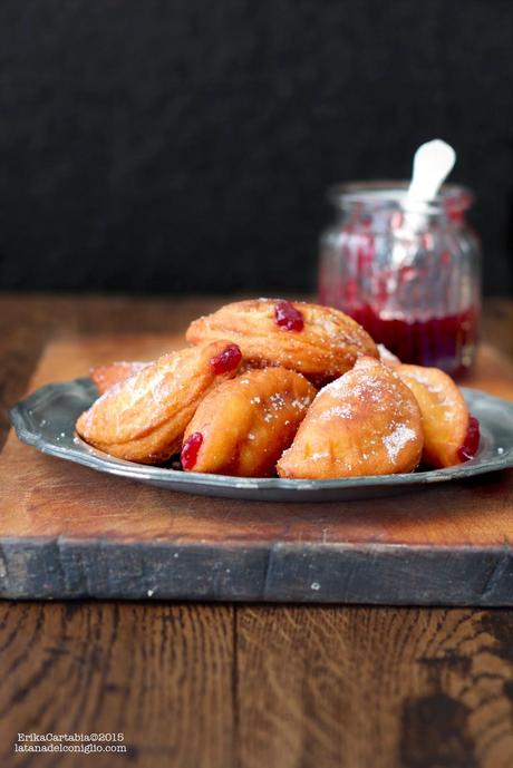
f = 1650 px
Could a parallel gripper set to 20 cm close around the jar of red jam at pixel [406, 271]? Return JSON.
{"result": true}

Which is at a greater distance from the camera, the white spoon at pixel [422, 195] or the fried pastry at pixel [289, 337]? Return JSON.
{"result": "white spoon"}

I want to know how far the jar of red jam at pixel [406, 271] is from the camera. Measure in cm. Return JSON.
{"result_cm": 92.7}

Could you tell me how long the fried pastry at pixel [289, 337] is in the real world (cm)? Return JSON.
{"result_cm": 8.1}

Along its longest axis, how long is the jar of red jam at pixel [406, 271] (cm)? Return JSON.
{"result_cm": 12.4}

